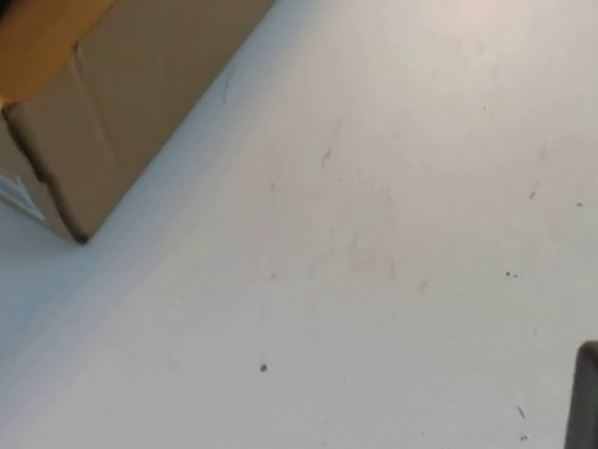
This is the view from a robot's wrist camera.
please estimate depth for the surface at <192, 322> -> 16.9 inches
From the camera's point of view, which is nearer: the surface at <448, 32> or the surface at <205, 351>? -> the surface at <205, 351>
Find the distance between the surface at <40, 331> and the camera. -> 16.8 inches
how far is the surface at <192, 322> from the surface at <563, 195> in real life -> 7.8 inches
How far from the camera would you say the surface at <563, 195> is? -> 17.9 inches
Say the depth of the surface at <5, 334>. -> 16.8 inches
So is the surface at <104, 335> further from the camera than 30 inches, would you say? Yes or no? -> no
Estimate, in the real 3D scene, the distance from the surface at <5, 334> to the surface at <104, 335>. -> 1.8 inches
